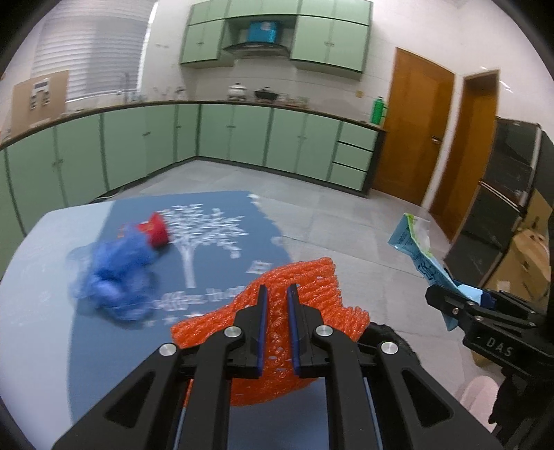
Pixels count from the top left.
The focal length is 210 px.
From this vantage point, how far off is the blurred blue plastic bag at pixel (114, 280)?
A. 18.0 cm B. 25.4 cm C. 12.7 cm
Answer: A. 18.0 cm
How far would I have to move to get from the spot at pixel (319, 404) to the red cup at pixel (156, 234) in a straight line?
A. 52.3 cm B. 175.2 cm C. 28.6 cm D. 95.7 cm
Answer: C. 28.6 cm
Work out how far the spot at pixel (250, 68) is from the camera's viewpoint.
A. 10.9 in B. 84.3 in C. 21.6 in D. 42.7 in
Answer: B. 84.3 in
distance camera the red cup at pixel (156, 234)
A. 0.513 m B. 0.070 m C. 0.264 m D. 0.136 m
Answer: C. 0.264 m
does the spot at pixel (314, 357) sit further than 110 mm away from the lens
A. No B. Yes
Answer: A. No
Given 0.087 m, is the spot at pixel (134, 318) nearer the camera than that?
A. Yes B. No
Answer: B. No
